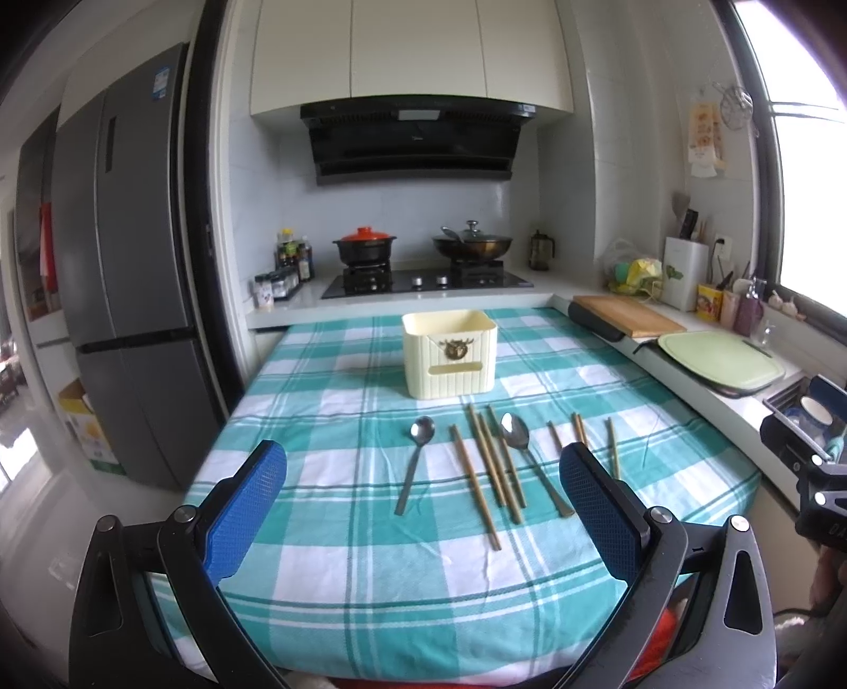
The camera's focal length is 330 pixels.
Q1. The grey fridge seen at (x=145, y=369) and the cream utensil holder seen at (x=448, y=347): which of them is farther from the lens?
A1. The grey fridge

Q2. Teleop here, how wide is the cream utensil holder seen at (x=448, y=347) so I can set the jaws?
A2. 164 mm

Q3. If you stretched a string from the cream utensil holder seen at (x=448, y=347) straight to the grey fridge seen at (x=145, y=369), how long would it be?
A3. 1160 mm

